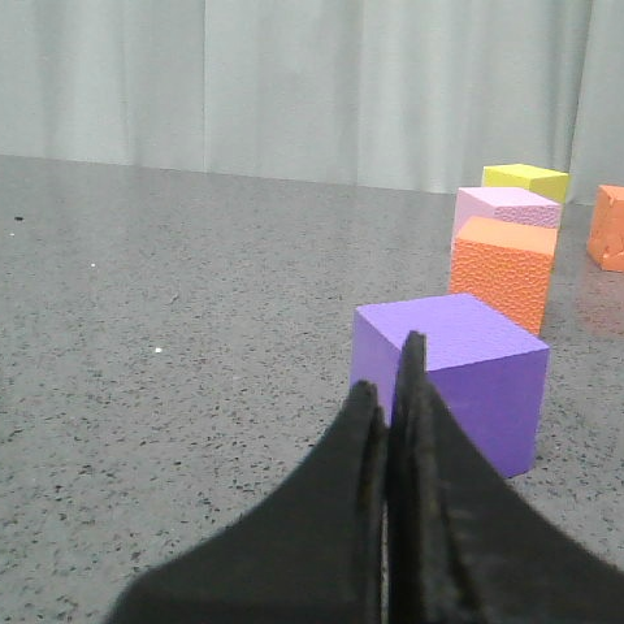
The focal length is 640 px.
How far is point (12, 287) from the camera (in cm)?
41.0
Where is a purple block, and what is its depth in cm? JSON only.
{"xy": [454, 377], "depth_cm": 23.4}
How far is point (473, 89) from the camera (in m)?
0.721
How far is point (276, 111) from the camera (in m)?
0.744
